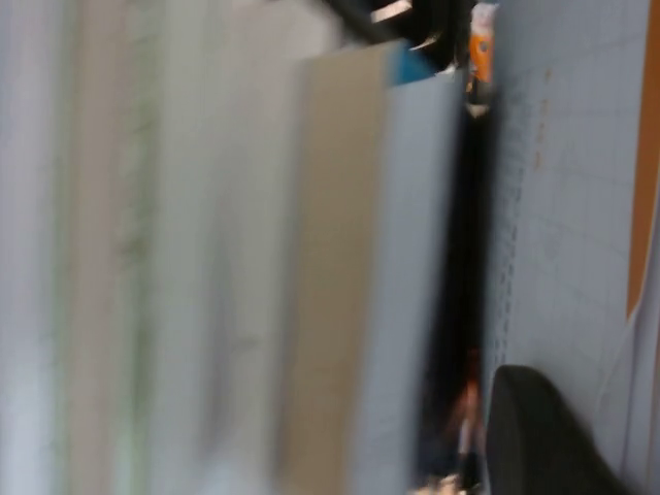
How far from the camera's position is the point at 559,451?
81 millimetres

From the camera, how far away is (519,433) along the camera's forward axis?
0.283 ft

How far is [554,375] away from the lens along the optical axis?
12.5 centimetres

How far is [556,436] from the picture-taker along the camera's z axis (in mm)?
84

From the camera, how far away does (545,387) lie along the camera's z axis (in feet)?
0.331

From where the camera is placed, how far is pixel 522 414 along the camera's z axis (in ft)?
0.298

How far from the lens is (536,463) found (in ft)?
0.254

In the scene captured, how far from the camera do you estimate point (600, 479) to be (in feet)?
0.243
